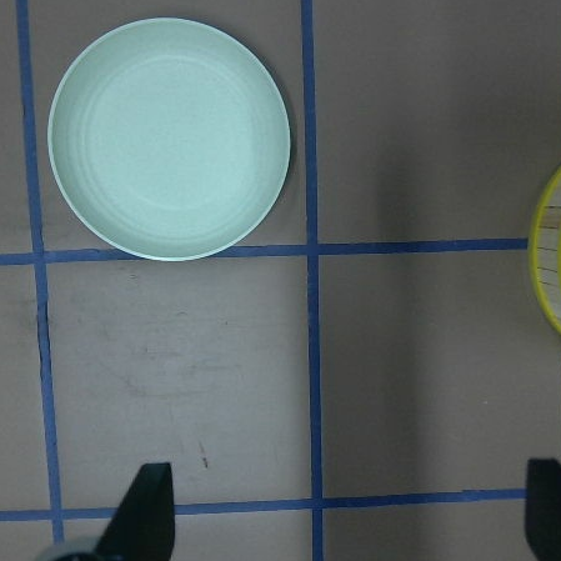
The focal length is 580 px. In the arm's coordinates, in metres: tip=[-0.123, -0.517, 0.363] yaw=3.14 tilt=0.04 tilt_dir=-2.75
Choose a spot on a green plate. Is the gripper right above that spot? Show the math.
Green plate: at (168, 124)
Spot straight below the gripper: (298, 294)
Error right in the picture ~ -0.111 m
Error up in the picture ~ 0.152 m
Picture right, in the arm's axes = (cos(yaw), sin(yaw)) = (cos(3.14), sin(3.14)) = (-1.000, 0.002)
Picture up, in the arm's axes = (-sin(yaw), cos(yaw)) = (-0.002, -1.000)
Move = error right * picture right + error up * picture up = -0.111 * (-1.000, 0.002) + 0.152 * (-0.002, -1.000) = (0.111, -0.152) m
New position = tip + move = (-0.123, -0.517) + (0.111, -0.152) = (-0.012, -0.669) m
Length of the move = sqrt(0.111**2 + (-0.152)**2) = 0.188 m
Lined up (within 0.02 m)? 0.188 >= 0.02, so no
